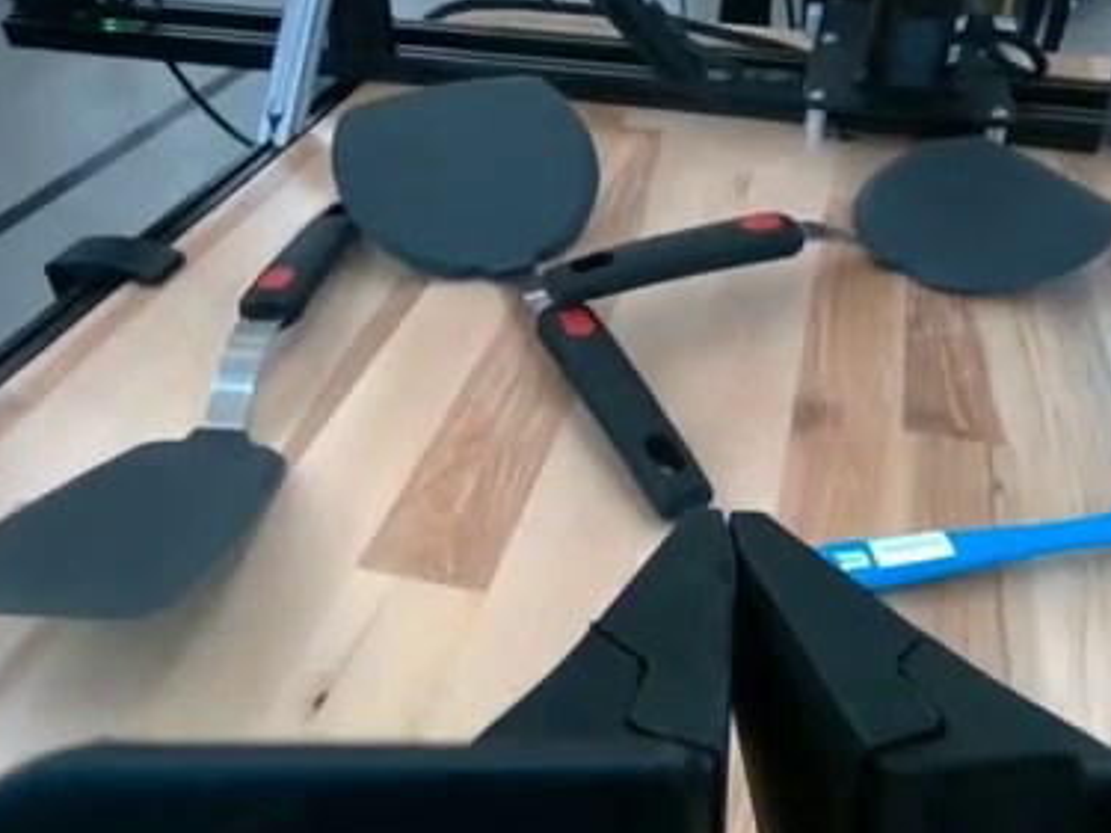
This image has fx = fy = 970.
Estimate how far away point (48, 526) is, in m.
0.293
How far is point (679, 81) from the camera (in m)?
0.614
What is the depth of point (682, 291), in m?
0.456
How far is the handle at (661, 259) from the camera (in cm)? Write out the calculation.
True size ≈ 11.6 cm
Edge pixels: (547, 286), (801, 228)
Size in the image = √((801 − 547)² + (286 − 228)²) = 261 px
Distance = focal length × true size ÷ size in the image = 970 × 11.6 ÷ 261 = 43.1 cm
